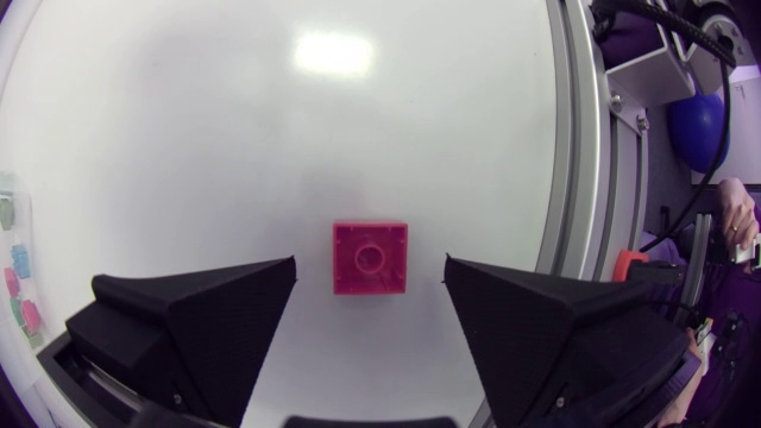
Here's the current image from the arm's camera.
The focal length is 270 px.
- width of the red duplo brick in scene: 3.2 centimetres
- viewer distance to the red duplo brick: 11.6 centimetres
